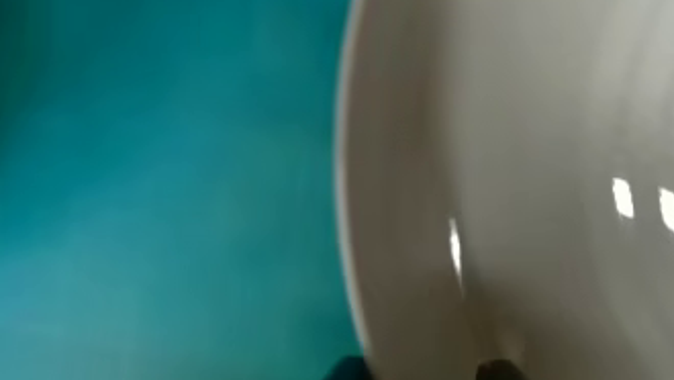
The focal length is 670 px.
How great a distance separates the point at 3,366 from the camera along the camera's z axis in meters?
0.124

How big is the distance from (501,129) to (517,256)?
0.066 feet

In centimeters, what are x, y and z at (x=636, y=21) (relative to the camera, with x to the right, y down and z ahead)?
(4.7, -2.6, 9.7)

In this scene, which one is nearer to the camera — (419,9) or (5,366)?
(419,9)

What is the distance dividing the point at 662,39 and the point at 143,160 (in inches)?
3.42

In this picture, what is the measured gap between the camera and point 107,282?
119 millimetres

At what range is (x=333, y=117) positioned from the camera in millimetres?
110

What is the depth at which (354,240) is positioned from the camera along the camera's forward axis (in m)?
0.095

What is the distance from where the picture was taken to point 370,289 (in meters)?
0.096

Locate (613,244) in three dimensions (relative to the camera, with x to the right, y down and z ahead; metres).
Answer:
(0.044, 0.009, 0.101)

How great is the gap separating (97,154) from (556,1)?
3.14 inches

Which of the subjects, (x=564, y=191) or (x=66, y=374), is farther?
(x=66, y=374)

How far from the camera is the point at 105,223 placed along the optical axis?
0.388ft

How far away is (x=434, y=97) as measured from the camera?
0.324ft

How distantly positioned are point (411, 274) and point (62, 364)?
6.4 centimetres

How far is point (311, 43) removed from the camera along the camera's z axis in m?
0.109

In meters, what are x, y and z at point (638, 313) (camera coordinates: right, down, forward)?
(0.048, 0.020, 0.101)

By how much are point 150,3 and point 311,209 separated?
44mm

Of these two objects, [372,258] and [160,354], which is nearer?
[372,258]

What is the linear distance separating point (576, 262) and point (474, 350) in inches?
0.84

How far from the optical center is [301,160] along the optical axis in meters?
0.111
